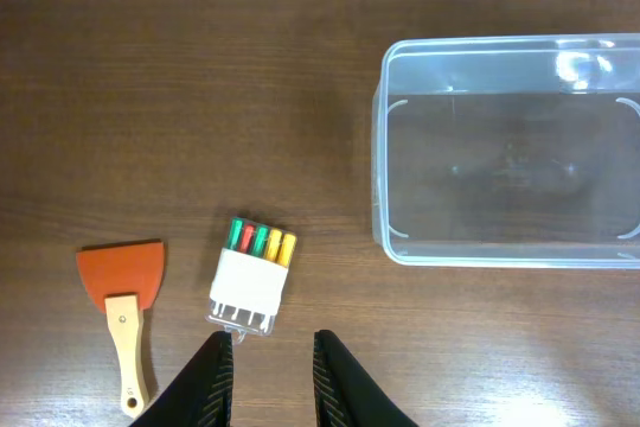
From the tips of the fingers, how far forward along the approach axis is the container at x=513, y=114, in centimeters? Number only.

34.3

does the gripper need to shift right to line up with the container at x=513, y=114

yes

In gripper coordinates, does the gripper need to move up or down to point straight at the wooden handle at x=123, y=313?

down

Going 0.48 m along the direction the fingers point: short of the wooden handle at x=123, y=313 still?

no

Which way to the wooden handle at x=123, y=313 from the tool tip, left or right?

left

